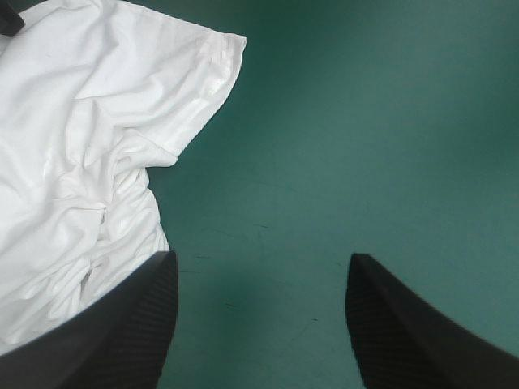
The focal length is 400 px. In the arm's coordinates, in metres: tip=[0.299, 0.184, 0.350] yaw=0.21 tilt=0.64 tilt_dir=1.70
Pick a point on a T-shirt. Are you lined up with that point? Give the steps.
T-shirt: at (81, 162)
Going straight down, the gripper lands at: (240, 286)
Offset right in the image ≈ -0.147 m
Offset up in the image ≈ 0.104 m
Image right, in the arm's axes = (cos(yaw), sin(yaw)) = (cos(0.21), sin(0.21)) = (0.978, 0.208)
Image up, in the arm's axes = (-sin(yaw), cos(yaw)) = (-0.208, 0.978)
Move = offset right × image right + offset up × image up = -0.147 × (0.978, 0.208) + 0.104 × (-0.208, 0.978) = (-0.165, 0.071) m
Target = tip + move = (0.299, 0.184) + (-0.165, 0.071) = (0.134, 0.255) m
Distance to move = √((-0.165)² + 0.071²) = 0.180 m
Lined up (within 0.02 m)? 0.180 ≥ 0.02, so no
